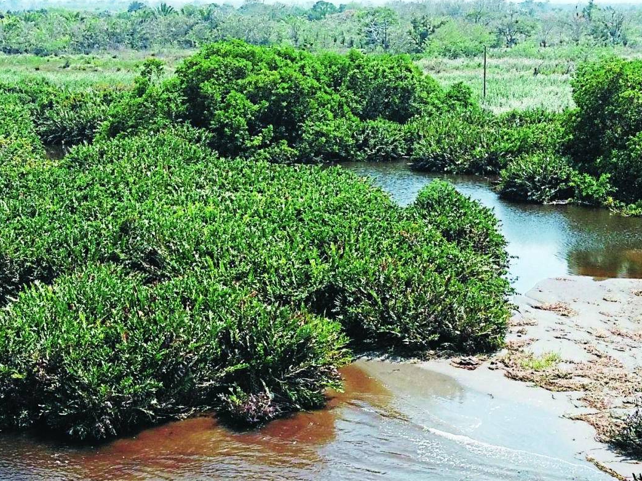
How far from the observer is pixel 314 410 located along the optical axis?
2107 cm

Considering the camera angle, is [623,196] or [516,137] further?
[516,137]

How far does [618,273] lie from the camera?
31882 millimetres

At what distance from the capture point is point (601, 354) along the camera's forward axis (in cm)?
2330

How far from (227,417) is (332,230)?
8.54 metres

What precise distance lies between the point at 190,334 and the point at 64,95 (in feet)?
169

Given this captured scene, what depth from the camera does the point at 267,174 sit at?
37596 millimetres

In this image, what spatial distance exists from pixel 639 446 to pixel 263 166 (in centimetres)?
2454

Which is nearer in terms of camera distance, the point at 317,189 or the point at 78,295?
the point at 78,295

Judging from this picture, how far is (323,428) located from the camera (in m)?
20.2

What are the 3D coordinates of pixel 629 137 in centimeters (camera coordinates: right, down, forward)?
(1508, -503, 4220)

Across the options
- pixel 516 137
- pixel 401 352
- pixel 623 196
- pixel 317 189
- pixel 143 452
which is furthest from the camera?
pixel 516 137

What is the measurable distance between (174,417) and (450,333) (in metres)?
7.78

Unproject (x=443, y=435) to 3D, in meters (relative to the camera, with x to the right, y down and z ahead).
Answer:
(2.75, 4.39, 19.60)

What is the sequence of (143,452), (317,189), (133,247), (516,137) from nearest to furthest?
1. (143,452)
2. (133,247)
3. (317,189)
4. (516,137)

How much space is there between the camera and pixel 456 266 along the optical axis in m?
26.3

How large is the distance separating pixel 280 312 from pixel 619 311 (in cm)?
1168

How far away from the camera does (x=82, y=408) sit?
770 inches

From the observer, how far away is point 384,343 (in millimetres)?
24489

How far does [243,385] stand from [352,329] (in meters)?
4.70

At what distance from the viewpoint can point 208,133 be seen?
5007 cm

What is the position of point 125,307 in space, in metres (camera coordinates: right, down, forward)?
(-4.78, 1.65, 21.84)

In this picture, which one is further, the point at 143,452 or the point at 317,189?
the point at 317,189
